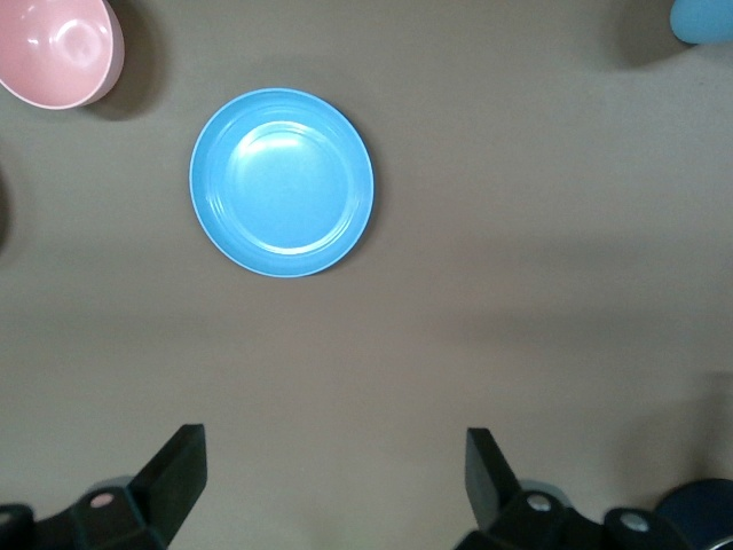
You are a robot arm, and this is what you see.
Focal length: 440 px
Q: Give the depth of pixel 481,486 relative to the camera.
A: Its depth is about 126mm.
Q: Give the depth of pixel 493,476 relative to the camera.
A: Its depth is about 117mm.
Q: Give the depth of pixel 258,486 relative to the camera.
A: Its depth is about 600mm.
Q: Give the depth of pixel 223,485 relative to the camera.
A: Its depth is about 604mm.
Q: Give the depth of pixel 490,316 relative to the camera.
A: Its depth is about 518mm.
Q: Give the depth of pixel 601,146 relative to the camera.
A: Its depth is about 464mm.
